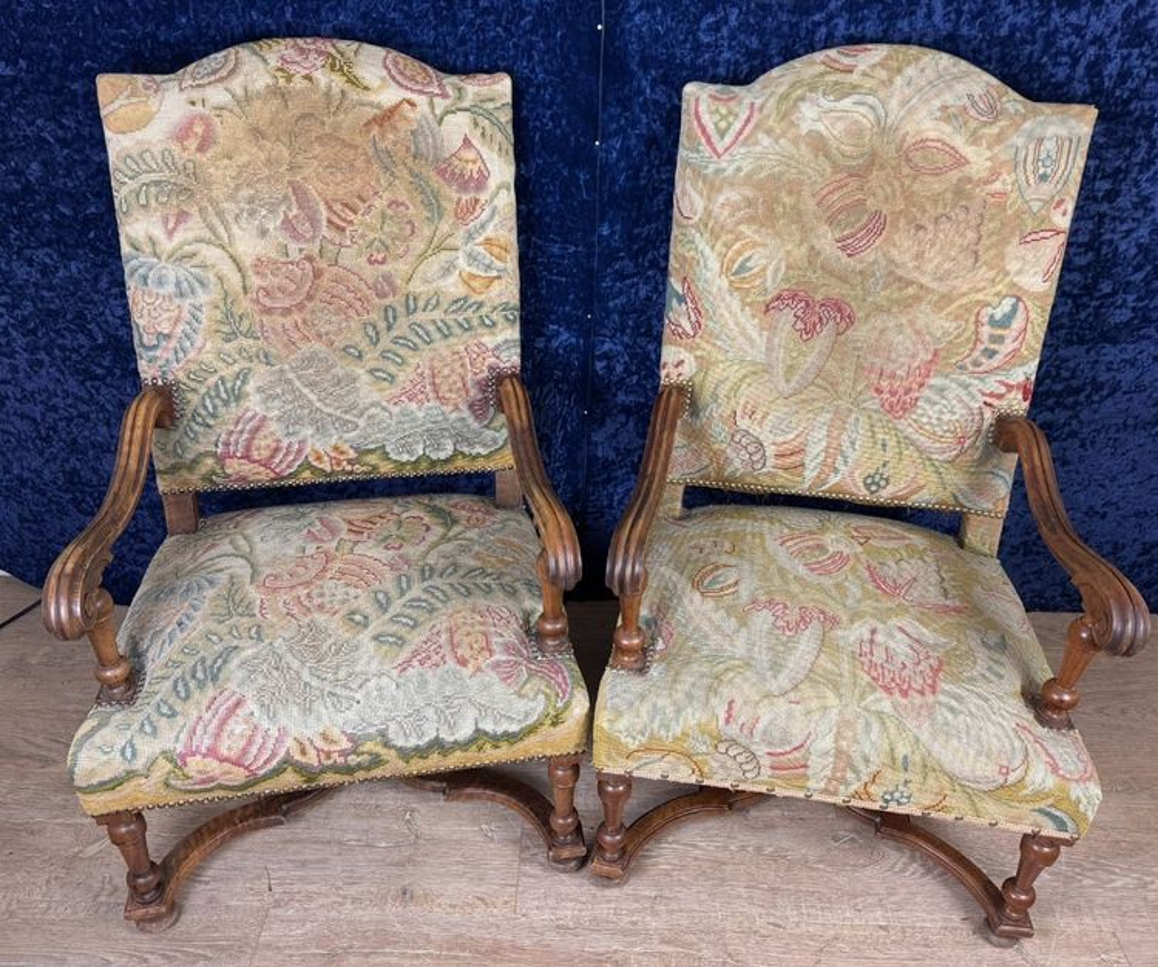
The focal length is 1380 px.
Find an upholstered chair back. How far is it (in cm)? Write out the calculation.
Pixel: (866, 274)
Edge pixels: (797, 491), (931, 51)
Size in the image = √((931 - 797)² + (491 - 51)²) = 460 px
Physical size ≈ 60.5 cm
Distance = focal length × physical size / size in the image = 1380 × 60.5 / 460 = 181.5 cm
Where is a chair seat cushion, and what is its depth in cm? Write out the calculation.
Pixel: (329, 654)
Edge pixels: (84, 723), (538, 612)
Size in the image = √((538 - 84)² + (723 - 612)²) = 467 px
Physical size ≈ 58.1 cm
Distance = focal length × physical size / size in the image = 1380 × 58.1 / 467 = 171.7 cm
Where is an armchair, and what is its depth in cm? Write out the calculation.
Pixel: (303, 385)
Edge pixels: (315, 39), (321, 793)
Size in the image = √((321 - 315)² + (793 - 39)²) = 754 px
Physical size ≈ 98.1 cm
Distance = focal length × physical size / size in the image = 1380 × 98.1 / 754 = 179.5 cm
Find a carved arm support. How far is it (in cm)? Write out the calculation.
Pixel: (98, 541)
Edge pixels: (101, 695), (147, 386)
Size in the image = √((147 - 101)² + (695 - 386)²) = 312 px
Physical size ≈ 37.3 cm
Distance = focal length × physical size / size in the image = 1380 × 37.3 / 312 = 165.0 cm
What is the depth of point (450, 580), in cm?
180.4
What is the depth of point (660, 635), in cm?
176.5
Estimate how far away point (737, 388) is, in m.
1.879
